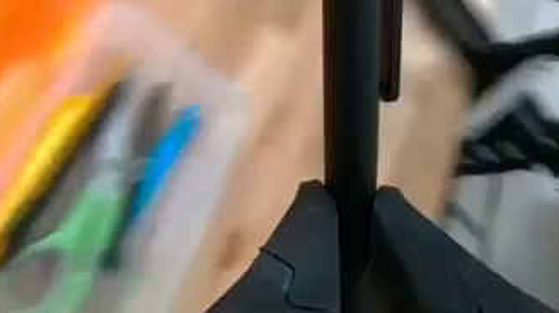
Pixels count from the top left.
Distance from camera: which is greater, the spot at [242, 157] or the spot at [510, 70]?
the spot at [510, 70]
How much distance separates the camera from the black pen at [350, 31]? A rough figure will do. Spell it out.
nine centimetres
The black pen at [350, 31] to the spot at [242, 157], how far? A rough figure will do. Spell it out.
thirty-eight centimetres
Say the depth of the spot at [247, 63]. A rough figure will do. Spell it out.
forty-eight centimetres
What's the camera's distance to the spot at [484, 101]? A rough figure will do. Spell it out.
seventy-two centimetres
